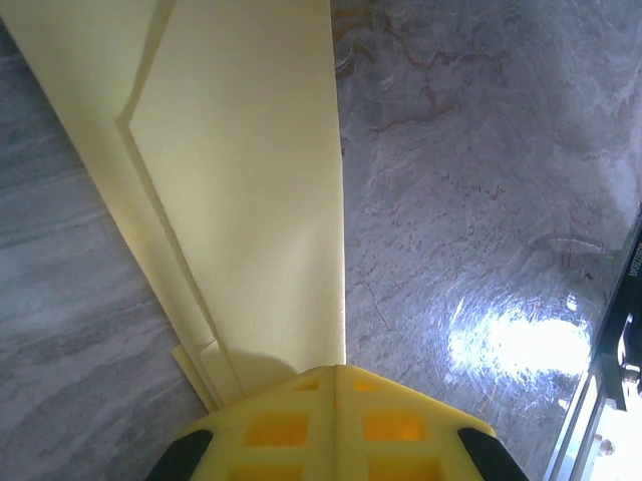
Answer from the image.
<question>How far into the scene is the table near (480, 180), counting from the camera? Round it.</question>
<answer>About 6 inches</answer>
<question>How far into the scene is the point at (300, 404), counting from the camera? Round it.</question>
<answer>About 3 inches</answer>
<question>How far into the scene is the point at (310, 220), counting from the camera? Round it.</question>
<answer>About 3 inches</answer>
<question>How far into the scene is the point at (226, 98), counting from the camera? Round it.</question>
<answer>About 3 inches</answer>
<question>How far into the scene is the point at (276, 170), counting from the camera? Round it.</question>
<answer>About 3 inches</answer>
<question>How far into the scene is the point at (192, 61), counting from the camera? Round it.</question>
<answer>About 3 inches</answer>
